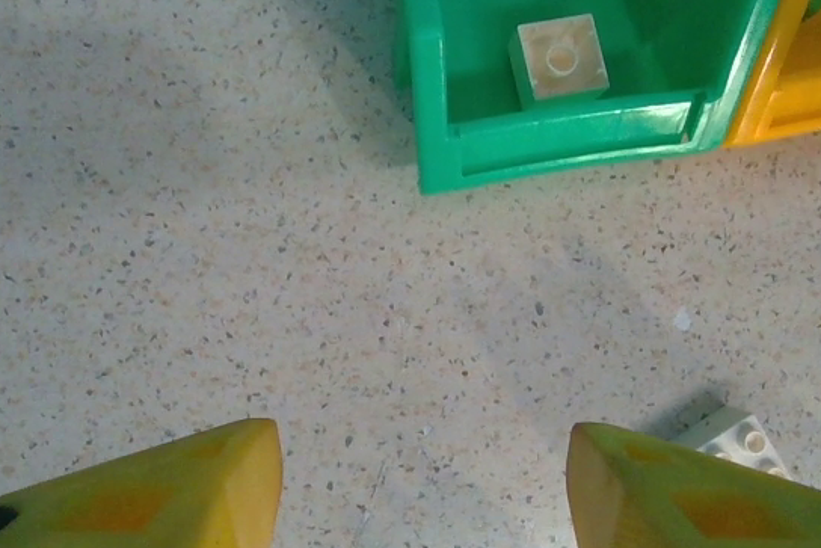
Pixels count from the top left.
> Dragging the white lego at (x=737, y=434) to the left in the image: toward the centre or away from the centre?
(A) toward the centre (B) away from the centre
(A)
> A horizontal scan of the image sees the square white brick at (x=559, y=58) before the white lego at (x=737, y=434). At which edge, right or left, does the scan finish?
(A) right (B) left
(A)
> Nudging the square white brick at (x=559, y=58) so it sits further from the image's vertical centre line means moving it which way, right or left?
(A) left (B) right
(B)
